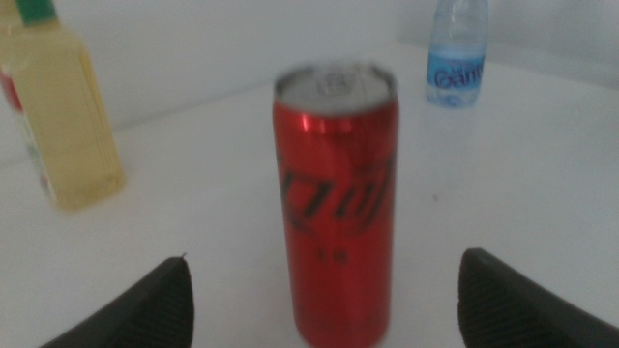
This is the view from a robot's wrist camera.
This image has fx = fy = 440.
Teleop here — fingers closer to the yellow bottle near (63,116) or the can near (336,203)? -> can
